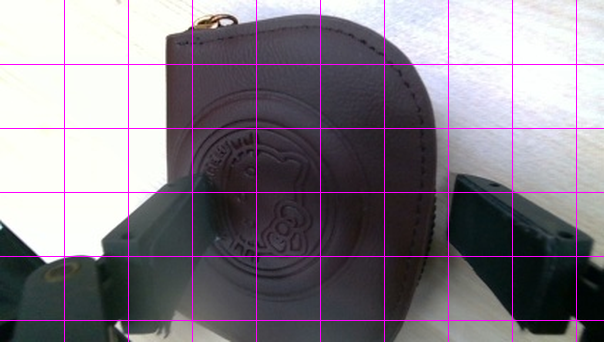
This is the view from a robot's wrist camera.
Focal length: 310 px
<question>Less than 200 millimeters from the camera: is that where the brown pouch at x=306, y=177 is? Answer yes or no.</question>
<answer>yes</answer>
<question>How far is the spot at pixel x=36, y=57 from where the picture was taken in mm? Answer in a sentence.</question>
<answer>The camera depth at the spot at pixel x=36, y=57 is 154 millimeters.</answer>
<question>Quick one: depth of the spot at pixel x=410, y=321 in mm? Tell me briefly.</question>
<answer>The spot at pixel x=410, y=321 sits 112 millimeters from the camera.</answer>
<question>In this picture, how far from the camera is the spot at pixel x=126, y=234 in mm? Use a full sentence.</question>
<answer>The camera's distance to the spot at pixel x=126, y=234 comes out to 63 millimeters.</answer>
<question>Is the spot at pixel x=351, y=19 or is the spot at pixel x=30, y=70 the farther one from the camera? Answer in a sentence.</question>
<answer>From the camera's viewpoint, the farther of the spot at pixel x=351, y=19 and the spot at pixel x=30, y=70 is the spot at pixel x=30, y=70.</answer>
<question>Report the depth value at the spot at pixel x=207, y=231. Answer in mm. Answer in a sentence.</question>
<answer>Seen from the camera, the spot at pixel x=207, y=231 lies at a depth of 86 millimeters.</answer>
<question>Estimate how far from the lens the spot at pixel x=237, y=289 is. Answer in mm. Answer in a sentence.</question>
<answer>Along the camera's viewing axis, the spot at pixel x=237, y=289 is 95 millimeters out.</answer>
